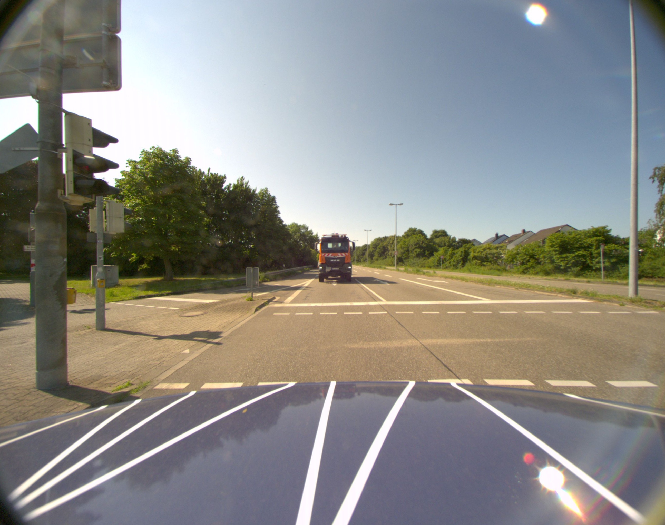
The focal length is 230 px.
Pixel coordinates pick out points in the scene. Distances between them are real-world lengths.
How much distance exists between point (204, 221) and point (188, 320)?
50.6 ft

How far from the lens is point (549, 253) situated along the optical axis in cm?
2525

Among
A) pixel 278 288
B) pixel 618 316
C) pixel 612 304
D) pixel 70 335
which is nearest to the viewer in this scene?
pixel 70 335

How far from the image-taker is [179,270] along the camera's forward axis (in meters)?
26.9

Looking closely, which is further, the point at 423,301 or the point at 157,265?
the point at 157,265

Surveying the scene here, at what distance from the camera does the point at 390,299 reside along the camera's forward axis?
980cm

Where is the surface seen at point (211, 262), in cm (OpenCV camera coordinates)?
(-1532, -33, 2912)

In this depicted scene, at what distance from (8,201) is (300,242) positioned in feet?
127

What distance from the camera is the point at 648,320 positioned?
588 centimetres

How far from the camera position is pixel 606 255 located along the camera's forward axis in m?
21.9

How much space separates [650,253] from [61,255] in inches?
2169

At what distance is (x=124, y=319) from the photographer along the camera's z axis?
7.39 m

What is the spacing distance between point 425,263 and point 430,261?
2.08 metres

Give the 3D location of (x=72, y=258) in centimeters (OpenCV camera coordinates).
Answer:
(-2777, -71, 2483)

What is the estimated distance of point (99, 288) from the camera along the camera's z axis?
13.7 metres

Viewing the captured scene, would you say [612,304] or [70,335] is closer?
[70,335]

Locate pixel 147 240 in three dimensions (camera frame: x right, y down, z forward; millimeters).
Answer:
(-11569, -1533, 14486)

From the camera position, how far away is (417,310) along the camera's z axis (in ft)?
24.7

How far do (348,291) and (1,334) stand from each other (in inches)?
449

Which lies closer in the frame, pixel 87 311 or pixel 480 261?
pixel 87 311

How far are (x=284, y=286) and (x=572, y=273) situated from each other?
2734 centimetres

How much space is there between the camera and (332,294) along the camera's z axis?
37.3 feet

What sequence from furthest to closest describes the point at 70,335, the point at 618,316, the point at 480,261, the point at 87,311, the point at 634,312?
the point at 480,261 → the point at 87,311 → the point at 634,312 → the point at 618,316 → the point at 70,335
